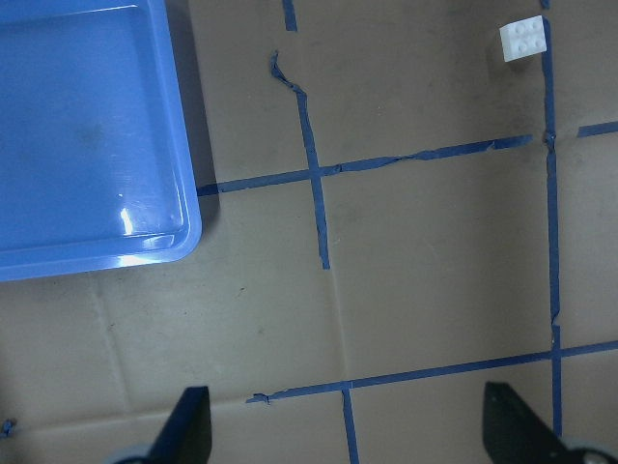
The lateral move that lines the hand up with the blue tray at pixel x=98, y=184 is 22.7 centimetres to the left.
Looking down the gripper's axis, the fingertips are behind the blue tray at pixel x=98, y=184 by 30.0 centimetres.
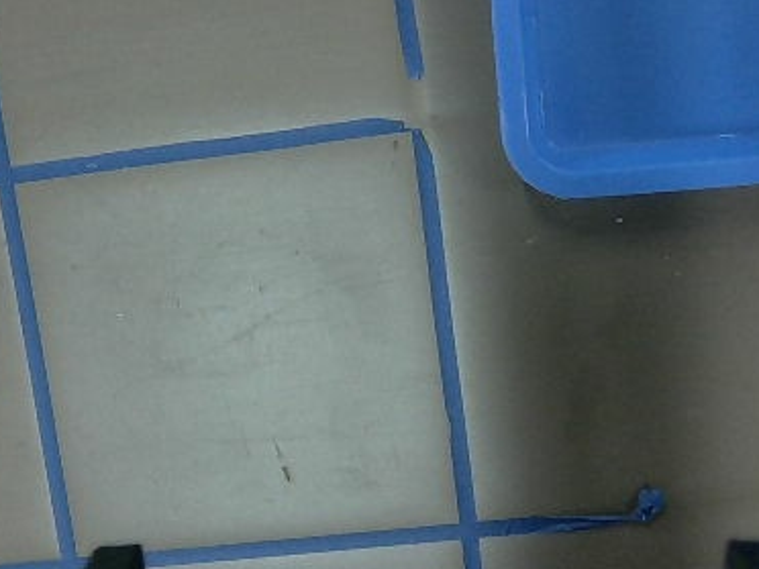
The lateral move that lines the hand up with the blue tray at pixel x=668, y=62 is 14.7 centimetres to the right.
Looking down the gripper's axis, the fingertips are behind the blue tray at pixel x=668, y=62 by 36.3 centimetres.
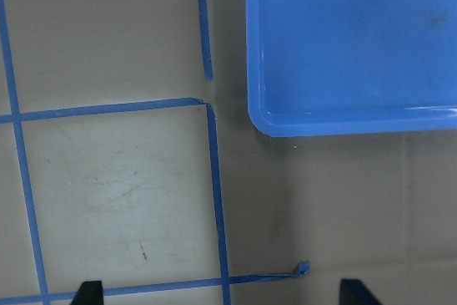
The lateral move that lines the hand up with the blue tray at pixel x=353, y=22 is 17.6 centimetres to the right.
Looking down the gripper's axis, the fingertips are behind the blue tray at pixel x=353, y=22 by 32.4 centimetres.
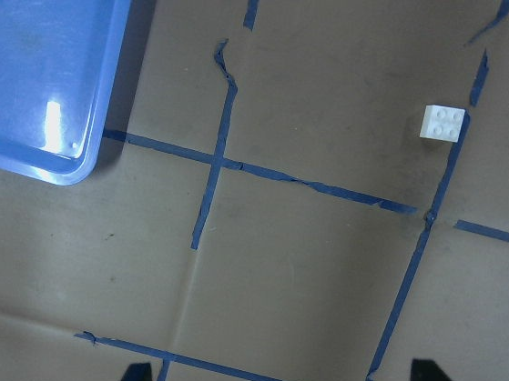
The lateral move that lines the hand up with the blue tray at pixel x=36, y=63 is 22.7 centimetres to the left.
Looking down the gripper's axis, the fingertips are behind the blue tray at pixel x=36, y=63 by 29.0 centimetres.
